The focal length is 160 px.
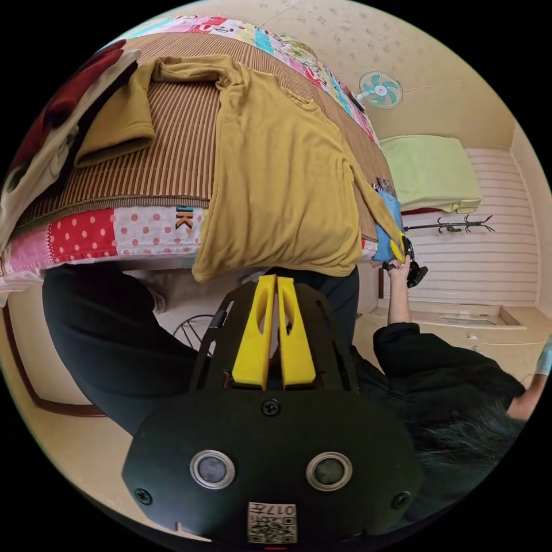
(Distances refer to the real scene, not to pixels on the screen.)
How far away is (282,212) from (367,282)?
2.11 meters

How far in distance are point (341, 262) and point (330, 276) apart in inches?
2.64

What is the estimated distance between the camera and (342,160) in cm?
38.7

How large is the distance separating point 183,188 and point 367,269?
7.319 feet

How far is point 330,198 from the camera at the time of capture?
0.34m

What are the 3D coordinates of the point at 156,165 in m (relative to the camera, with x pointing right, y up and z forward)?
(-0.150, 0.141, 0.135)

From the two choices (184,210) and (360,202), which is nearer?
(184,210)

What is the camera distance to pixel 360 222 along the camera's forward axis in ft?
1.61

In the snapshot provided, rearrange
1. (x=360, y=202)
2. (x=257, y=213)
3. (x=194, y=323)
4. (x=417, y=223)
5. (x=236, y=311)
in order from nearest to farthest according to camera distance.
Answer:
1. (x=236, y=311)
2. (x=257, y=213)
3. (x=360, y=202)
4. (x=194, y=323)
5. (x=417, y=223)

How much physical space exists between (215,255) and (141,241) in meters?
0.11

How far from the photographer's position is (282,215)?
25.6 cm

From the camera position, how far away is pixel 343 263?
399 mm

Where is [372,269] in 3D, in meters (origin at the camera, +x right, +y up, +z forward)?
(1.344, 0.159, 2.088)

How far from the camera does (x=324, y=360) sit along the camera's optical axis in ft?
0.22

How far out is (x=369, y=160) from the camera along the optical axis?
644mm

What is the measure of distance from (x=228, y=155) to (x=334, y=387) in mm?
279

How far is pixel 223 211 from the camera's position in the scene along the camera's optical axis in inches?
7.75

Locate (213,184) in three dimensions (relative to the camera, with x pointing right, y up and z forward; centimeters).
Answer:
(-8.5, 12.8, 18.4)

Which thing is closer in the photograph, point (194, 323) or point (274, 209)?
point (274, 209)

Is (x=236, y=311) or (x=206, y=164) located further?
(x=206, y=164)

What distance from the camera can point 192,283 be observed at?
723mm

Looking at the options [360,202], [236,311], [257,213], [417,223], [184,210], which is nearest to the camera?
[236,311]

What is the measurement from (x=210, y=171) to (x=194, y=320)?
720 millimetres
